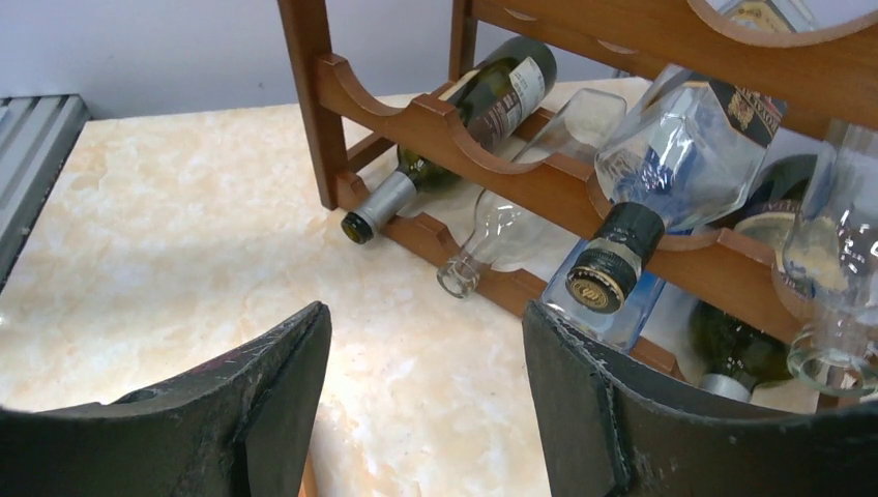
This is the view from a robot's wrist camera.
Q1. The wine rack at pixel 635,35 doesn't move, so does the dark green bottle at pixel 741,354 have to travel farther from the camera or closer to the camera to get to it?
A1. Closer.

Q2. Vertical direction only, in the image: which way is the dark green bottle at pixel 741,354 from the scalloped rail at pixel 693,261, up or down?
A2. Down.

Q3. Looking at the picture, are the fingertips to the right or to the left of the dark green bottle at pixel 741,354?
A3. Left.

